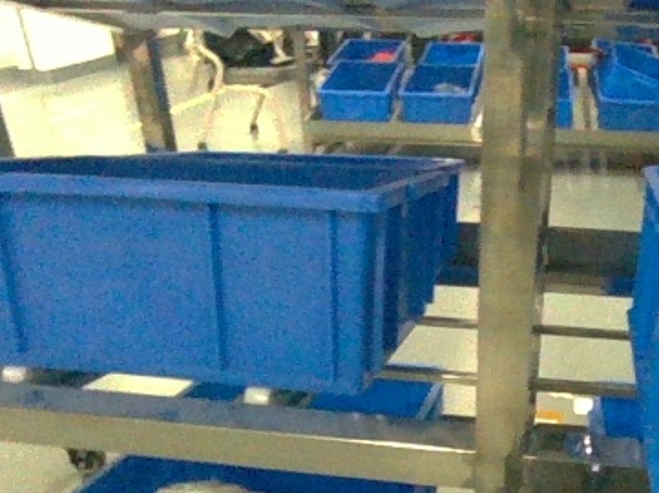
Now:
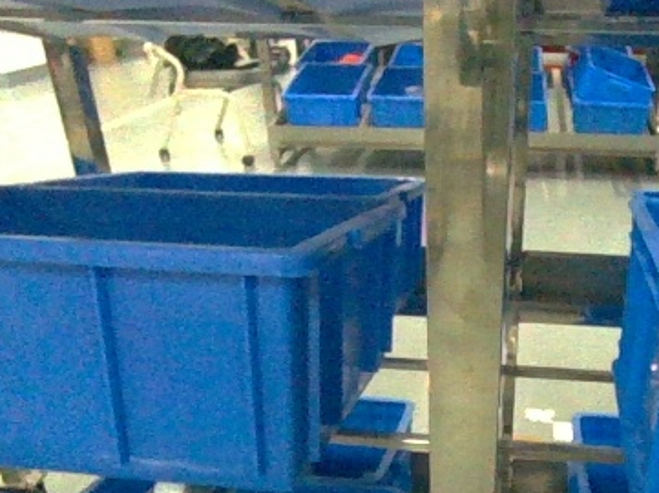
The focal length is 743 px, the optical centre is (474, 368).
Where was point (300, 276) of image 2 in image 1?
[372, 212]
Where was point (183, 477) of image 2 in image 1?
[270, 379]
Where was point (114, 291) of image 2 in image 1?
[221, 223]
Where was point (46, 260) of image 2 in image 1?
[169, 197]
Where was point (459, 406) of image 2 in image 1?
[502, 306]
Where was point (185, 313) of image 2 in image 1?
[278, 242]
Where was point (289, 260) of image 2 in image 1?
[364, 198]
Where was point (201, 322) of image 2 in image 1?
[291, 249]
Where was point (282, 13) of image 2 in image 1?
[345, 6]
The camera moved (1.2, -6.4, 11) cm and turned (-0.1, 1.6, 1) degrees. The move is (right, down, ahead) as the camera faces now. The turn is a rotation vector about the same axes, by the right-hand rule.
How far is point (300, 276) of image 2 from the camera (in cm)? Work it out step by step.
In image 1: (372, 212)
Lens distortion: small
Without the rotation = (372, 212) rotated by (0.1, -1.6, -1) degrees = (348, 212)
Parallax in y = 212 - 276 = -64 px
Pixels from centre = 212 - 368 = -156 px
Depth = (focal length * move down - pixels from centre * move ahead) / parallax = (743 * (-6.4) - (-156) * 11) / (-64) = (-4755.2 - (-1716)) / (-64) = -3039.2 / (-64) = 47.5 cm
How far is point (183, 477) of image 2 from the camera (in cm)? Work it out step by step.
In image 1: (270, 379)
Lens distortion: small
Without the rotation = (270, 379) rotated by (0.1, -1.6, -1) degrees = (248, 382)
Parallax in y = 382 - 477 = -95 px
Pixels from centre = 382 - 368 = 14 px
Depth = (focal length * move down - pixels from centre * move ahead) / parallax = (743 * (-6.4) - 14 * 11) / (-95) = (-4755.2 - 154) / (-95) = -4909.2 / (-95) = 51.7 cm
